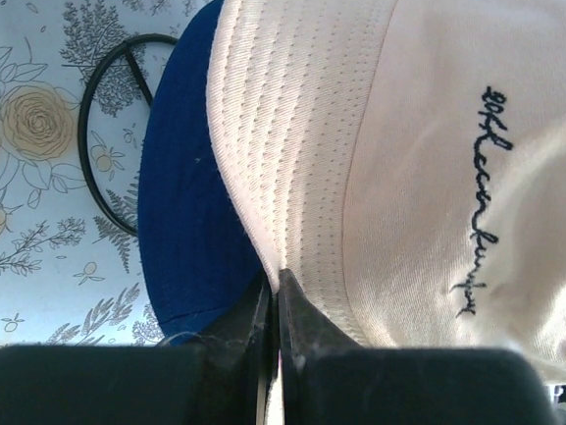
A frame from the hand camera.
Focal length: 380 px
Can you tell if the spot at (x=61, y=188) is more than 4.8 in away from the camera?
Yes
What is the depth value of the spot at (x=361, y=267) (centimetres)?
The camera is 15.7 cm from the spot at (x=361, y=267).
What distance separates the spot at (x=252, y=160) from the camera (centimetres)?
14.2 cm.
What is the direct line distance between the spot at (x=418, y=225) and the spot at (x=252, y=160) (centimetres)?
Roughly 7.3 cm in a straight line.
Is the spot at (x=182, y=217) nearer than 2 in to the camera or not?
No
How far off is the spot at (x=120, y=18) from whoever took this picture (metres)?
It's 0.235 m away.
